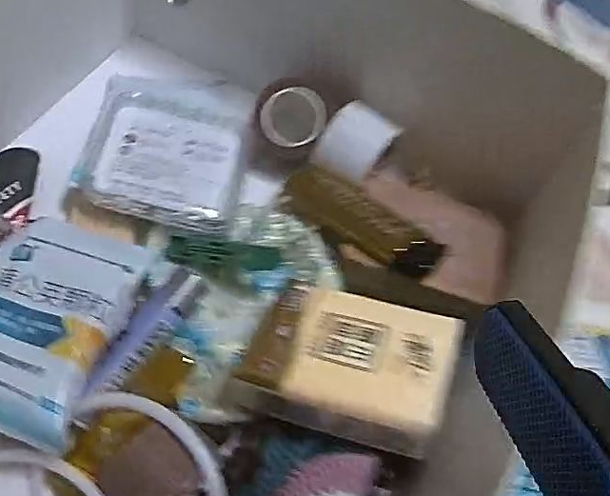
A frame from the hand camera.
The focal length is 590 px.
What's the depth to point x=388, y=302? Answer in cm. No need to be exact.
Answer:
24 cm
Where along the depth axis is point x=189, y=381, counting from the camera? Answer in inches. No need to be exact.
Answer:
9 in
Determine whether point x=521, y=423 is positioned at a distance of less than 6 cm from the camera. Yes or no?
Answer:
no
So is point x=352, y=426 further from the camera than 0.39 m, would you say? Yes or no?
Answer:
no
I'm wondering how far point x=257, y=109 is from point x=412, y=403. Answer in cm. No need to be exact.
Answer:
16 cm
